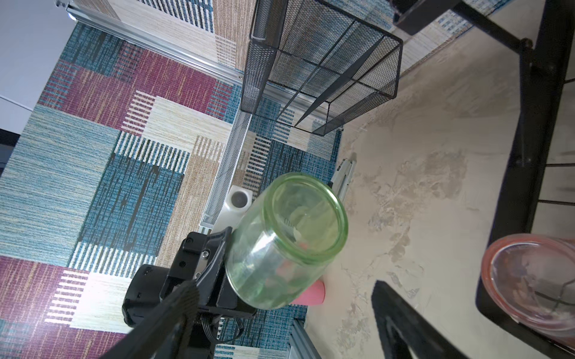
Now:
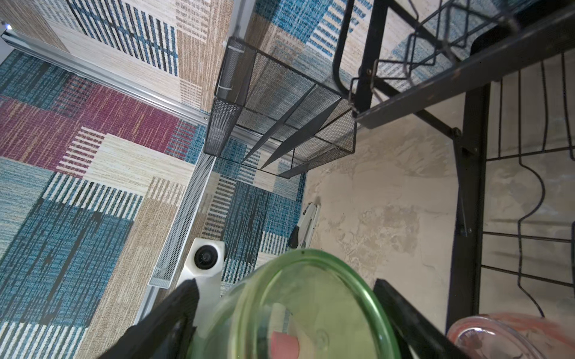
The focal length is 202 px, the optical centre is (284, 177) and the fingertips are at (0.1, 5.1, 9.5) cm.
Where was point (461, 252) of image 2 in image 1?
[513, 185]
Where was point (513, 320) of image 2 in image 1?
[572, 242]
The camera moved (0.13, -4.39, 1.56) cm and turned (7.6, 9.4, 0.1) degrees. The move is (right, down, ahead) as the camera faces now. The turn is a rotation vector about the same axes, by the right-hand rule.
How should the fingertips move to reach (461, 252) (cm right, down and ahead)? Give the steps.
Same point in image 1: (513, 185)
Lens distortion: small, but non-square pixels can throw off triangulation
Depth ~ 23.6 cm
Right of the camera ~ 20.7 cm
Down from the camera ~ 8.1 cm
From the fingertips = (right, down, depth) - fingertips = (20.7, 8.1, 23.6) - (0.1, 5.1, 9.5) = (20.6, 3.0, 14.1) cm
Between the fingers? no
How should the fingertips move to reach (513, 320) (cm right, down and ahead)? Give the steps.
Same point in image 1: (572, 242)
Lens distortion: small
With the camera's turn undone = (572, 242) rotated by (-7.6, -9.4, -0.1) degrees = (500, 257)
Parallax in y = 257 - 320 = -63 px
Pixels from centre = 257 - 177 = 80 px
Depth = (focal length * move down - pixels from centre * move ahead) / parallax = (202 * (-4.39) - 80 * 1.56) / (-63) = (-886.78 - 124.8) / (-63) = -1011.58 / (-63) = 16.1 cm
Right of the camera ~ 18.3 cm
Down from the camera ~ 10.7 cm
From the fingertips = (right, down, depth) - fingertips = (18.3, 10.7, 16.1) - (0.1, 5.1, 9.5) = (18.2, 5.6, 6.6) cm
Between the fingers? no
